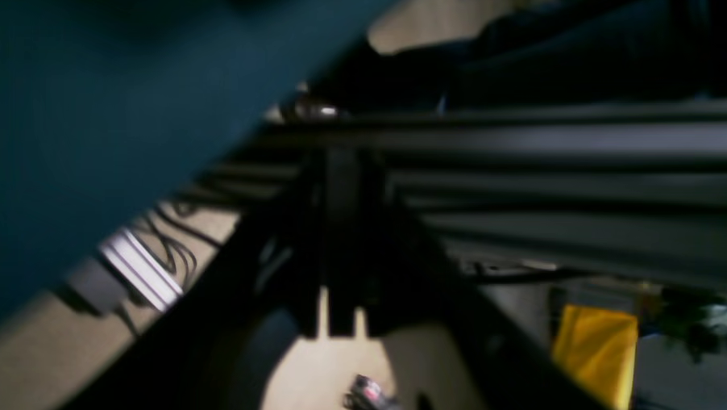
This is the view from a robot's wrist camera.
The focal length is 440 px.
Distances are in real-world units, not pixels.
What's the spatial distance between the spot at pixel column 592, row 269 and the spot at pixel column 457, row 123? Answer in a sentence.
distance from the spot at pixel column 592, row 269 to the spot at pixel column 457, row 123 is roughly 102 mm
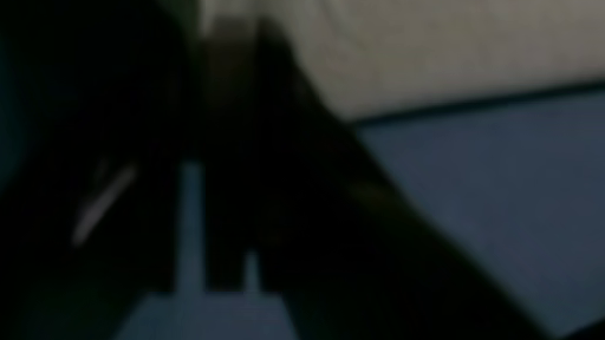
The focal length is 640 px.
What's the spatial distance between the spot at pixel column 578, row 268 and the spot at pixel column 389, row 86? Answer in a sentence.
distance from the spot at pixel column 578, row 268 to the spot at pixel column 389, row 86 is roughly 90 mm
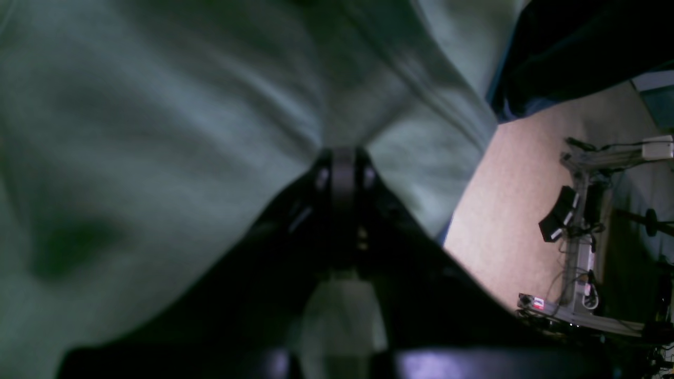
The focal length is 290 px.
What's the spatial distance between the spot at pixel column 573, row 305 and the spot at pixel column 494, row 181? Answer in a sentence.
distance from the spot at pixel column 573, row 305 to the spot at pixel column 494, row 181 is roughly 763 mm
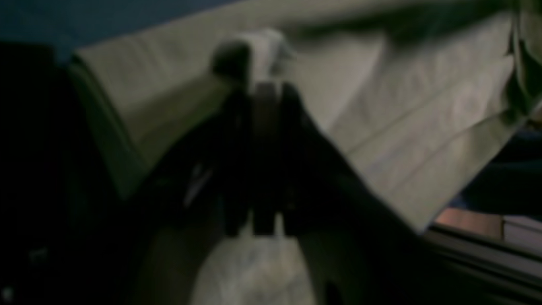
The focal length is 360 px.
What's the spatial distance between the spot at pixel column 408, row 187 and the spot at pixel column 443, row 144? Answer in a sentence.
distance from the spot at pixel column 408, row 187 to the spot at pixel column 443, row 144 is roughly 59 mm
